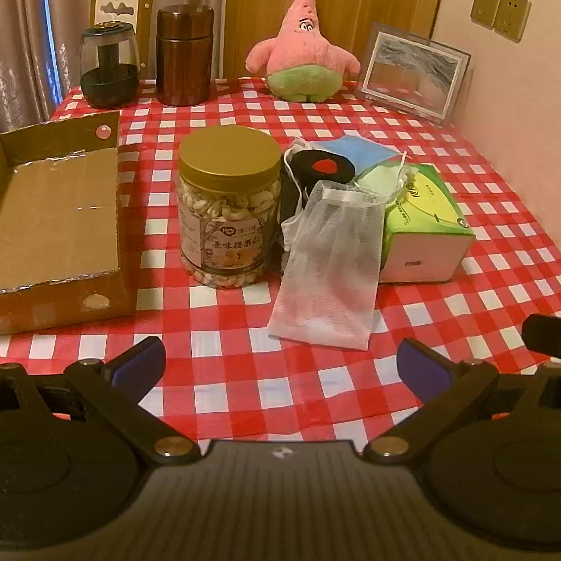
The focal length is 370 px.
**Question:** Planning a pinch grasp: is the nut jar at (230, 166) narrower than the 200 mm finger gap? (Y/N)
**Answer:** Y

**Question:** What is the distance between the cardboard box at (427, 238) and the nut jar at (230, 166), measured point to point? Reply in plain English.
**Answer:** 200 mm or so.

**Question:** Along whichever side is longest, how long is the nut jar at (230, 166)? Reply in plain English.
**Answer:** 161 mm.

